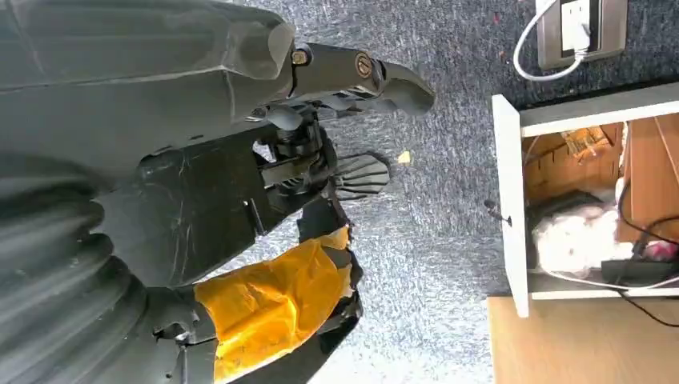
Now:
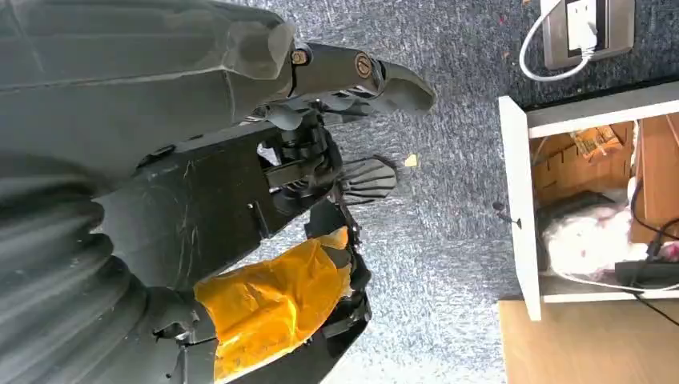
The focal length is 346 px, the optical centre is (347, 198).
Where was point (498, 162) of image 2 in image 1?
[490, 160]
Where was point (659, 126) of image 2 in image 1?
[647, 128]
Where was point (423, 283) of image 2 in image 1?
[414, 279]
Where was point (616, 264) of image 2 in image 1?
[603, 262]
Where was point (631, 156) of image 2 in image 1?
[619, 156]
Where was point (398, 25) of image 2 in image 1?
[394, 20]
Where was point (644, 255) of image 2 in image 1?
[629, 254]
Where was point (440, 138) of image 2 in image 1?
[434, 135]
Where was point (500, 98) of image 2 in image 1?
[493, 97]
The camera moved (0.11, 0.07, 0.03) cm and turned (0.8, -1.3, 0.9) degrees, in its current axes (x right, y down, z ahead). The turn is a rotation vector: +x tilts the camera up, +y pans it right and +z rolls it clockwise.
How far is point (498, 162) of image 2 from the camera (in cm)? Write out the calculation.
In image 1: (490, 160)
Lens distortion: small
Without the rotation = (490, 160) rotated by (-0.8, 1.3, -0.9) degrees = (498, 162)
Disparity in x = 498 - 498 = 0 px, too small to triangulate
Depth by eye ≈ 84.0 cm
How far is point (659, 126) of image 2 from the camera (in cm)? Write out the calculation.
In image 1: (647, 128)
Lens distortion: small
Without the rotation = (647, 128) rotated by (-0.8, 1.3, -0.9) degrees = (659, 127)
Disparity in y = 127 - 126 = 1 px, too small to triangulate
Depth by eye ≈ 67.2 cm
